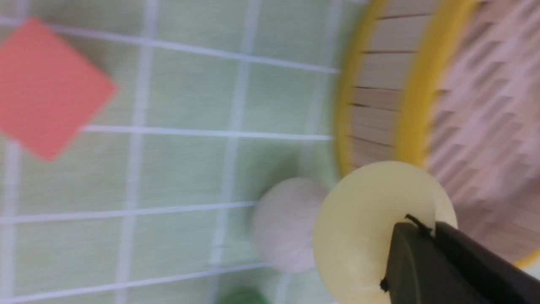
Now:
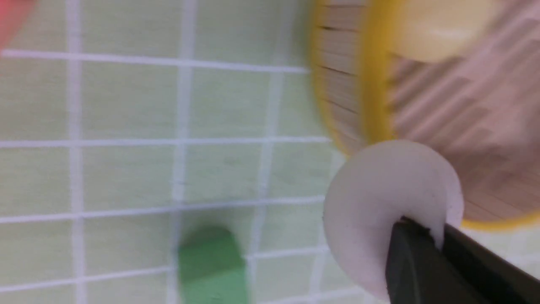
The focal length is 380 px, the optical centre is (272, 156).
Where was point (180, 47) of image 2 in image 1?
[231, 120]
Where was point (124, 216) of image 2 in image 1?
[166, 283]
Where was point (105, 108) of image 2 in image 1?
[161, 177]
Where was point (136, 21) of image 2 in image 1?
[196, 98]
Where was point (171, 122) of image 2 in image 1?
[216, 188]
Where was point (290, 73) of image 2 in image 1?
[319, 141]
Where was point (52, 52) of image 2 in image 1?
[119, 126]
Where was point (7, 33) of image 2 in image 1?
[82, 109]
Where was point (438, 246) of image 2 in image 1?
on the gripper
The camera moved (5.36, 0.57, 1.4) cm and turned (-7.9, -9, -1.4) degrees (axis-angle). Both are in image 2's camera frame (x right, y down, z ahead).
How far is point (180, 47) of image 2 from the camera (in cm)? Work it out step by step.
Same point in image 1: (231, 120)
Lens distortion: small
Corrected for the turn = (231, 120) rotated by (7.9, 9, 1.4) degrees = (292, 66)
Parallax in x = 292 − 180 = 112 px
Pixels from centre = 292 − 272 = 20 px
Depth = (focal length × move right − pixels from centre × move ahead) ÷ parallax = (380 × 5.36 − 20 × 1.4) ÷ 112 = (2036.8 − 28) ÷ 112 = 2008.8 ÷ 112 = 17.9 cm
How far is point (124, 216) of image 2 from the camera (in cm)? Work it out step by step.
Same point in image 1: (166, 283)
Lens distortion: small
Corrected for the turn = (166, 283) rotated by (7.9, 9, 1.4) degrees = (228, 222)
Parallax in x = 228 − 124 = 104 px
Pixels from centre = 228 − 272 = -44 px
Depth = (focal length × move right − pixels from centre × move ahead) ÷ parallax = (380 × 5.36 − (-44) × 1.4) ÷ 104 = (2036.8 − (-61.6)) ÷ 104 = 2098.4 ÷ 104 = 20.2 cm
